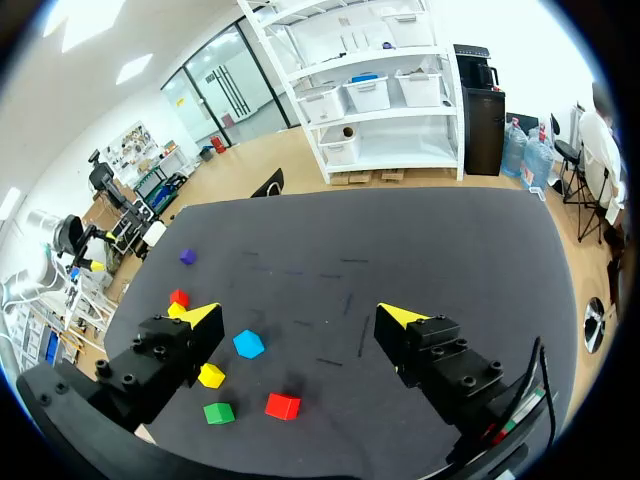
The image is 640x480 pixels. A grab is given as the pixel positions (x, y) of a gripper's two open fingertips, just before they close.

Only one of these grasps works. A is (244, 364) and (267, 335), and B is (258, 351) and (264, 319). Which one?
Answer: A

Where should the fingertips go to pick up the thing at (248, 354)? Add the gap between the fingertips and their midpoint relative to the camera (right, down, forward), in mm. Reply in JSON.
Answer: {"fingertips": [[245, 361], [254, 330]], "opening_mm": 53, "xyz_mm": [-85, 172, 281]}

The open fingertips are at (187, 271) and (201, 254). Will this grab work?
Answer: No

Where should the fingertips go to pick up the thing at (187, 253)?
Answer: [[183, 267], [196, 250]]

